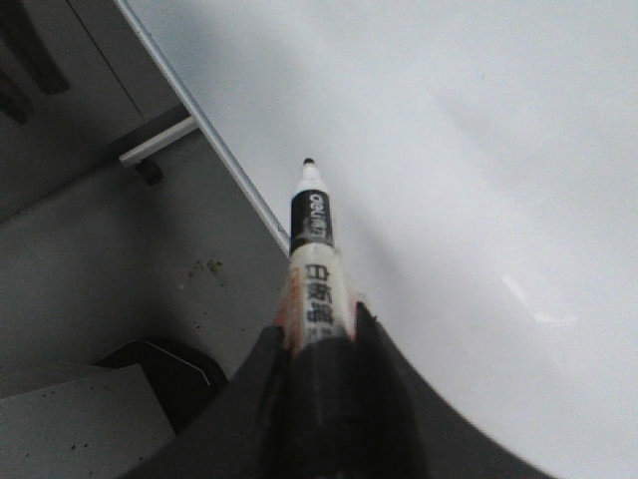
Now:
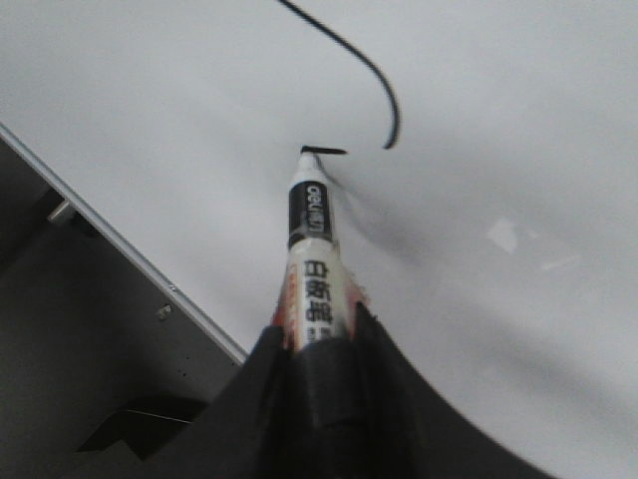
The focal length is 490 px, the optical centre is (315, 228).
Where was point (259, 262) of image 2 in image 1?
[372, 222]
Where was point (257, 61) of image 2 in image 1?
[432, 92]
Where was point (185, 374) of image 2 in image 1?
[199, 327]
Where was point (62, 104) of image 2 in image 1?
[252, 76]
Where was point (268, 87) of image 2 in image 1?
[433, 109]
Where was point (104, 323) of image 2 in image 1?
[140, 262]
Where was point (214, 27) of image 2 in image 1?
[409, 63]
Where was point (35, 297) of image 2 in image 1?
[86, 223]
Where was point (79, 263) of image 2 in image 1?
[132, 204]
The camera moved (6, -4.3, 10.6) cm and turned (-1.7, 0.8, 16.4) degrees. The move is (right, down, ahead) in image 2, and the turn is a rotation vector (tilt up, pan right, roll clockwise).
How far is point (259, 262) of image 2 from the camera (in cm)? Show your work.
Match in image 1: (372, 222)
Lens distortion: small
With the camera's turn undone = (372, 222) rotated by (1.7, -0.8, -16.4) degrees = (359, 193)
Parallax in x = 359 - 259 = 100 px
Pixels from centre = 359 - 315 = 44 px
Depth = (focal length · move right - pixels from centre · move ahead) / parallax = (490 · 6 - 44 · 10.6) / 100 = (2940 - 466.4) / 100 = 2473.6 / 100 = 24.7 cm
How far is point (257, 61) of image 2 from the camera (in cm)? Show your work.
Match in image 1: (432, 92)
Lens distortion: small
With the camera's turn undone = (432, 92) rotated by (1.7, -0.8, -16.4) degrees = (381, 50)
Parallax in x = 381 - 257 = 124 px
Pixels from centre = 381 - 315 = 66 px
Depth = (focal length · move right - pixels from centre · move ahead) / parallax = (490 · 6 - 66 · 10.6) / 124 = (2940 - 699.6) / 124 = 2240.4 / 124 = 18.1 cm
